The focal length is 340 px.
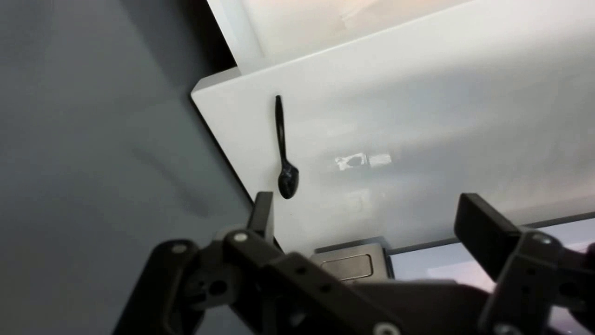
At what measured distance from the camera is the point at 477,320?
8.2 cm

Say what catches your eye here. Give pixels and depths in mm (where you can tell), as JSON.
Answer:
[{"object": "tall dark grey panel", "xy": [116, 117]}, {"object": "slim black plastic-looking spoon", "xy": [281, 144], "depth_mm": 387}, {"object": "smooth white table", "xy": [441, 120], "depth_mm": 366}]

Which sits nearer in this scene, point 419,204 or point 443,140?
point 443,140

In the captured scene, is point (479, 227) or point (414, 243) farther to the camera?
point (414, 243)

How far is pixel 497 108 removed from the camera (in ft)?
1.17

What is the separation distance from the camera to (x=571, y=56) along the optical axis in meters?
0.32

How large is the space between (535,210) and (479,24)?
0.883ft

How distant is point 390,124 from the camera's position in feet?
1.22

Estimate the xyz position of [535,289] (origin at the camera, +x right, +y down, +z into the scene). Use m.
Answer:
(0.058, 0.030, 0.084)

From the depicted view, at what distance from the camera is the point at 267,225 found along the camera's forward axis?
0.13 meters

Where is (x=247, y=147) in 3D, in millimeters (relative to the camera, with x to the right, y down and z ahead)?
(-60, -25, 397)

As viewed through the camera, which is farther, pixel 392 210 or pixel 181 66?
pixel 392 210

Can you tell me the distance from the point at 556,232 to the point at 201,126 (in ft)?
1.53

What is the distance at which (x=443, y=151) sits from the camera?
0.39 m

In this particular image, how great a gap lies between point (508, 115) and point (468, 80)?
0.07 m

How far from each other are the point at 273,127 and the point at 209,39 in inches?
6.15

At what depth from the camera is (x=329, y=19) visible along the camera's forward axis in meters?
0.44

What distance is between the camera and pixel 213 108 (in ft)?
1.21
